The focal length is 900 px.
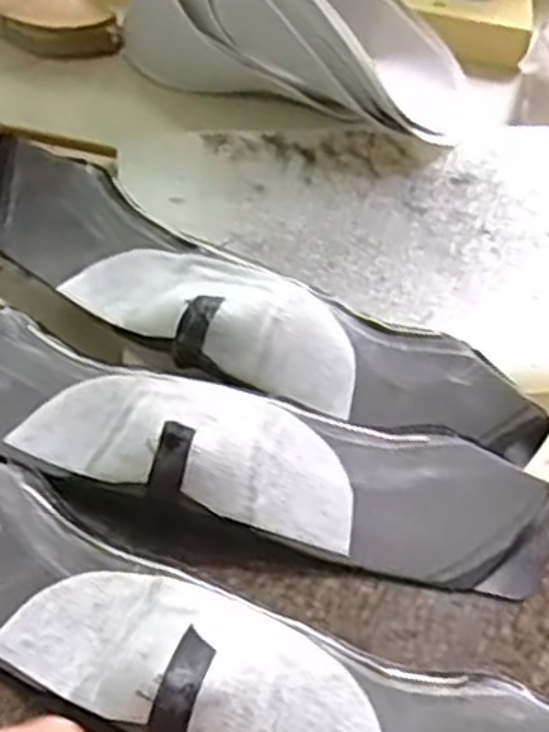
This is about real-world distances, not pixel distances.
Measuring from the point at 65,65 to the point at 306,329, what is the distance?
0.304 meters

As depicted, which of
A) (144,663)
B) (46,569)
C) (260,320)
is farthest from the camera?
(260,320)

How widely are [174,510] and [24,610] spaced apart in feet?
0.232

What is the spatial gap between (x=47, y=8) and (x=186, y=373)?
0.340m

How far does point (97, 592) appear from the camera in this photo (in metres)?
0.359

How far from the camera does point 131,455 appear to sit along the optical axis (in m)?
0.382

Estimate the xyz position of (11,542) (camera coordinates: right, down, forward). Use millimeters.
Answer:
(-110, 74, 374)

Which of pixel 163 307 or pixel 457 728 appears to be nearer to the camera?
pixel 457 728

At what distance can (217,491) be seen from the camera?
37.5cm

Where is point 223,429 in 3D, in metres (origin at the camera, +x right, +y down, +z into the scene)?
(-0.022, 0.027, 0.388)

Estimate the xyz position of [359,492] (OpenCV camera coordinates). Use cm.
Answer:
(3.7, 5.6, 39.6)

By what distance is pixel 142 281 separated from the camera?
1.477ft

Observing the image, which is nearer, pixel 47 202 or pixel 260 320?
pixel 260 320

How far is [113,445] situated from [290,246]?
158mm

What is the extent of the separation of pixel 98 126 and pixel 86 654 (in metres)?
0.341

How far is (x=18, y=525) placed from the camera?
0.379m

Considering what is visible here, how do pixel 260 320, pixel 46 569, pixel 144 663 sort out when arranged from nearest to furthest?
pixel 144 663 < pixel 46 569 < pixel 260 320

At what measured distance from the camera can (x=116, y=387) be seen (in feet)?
1.361

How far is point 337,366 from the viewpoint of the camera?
16.78 inches

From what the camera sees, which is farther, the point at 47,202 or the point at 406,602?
the point at 47,202

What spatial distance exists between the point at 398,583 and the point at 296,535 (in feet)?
0.158

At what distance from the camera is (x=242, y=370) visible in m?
0.415

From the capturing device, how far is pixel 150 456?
38.0cm
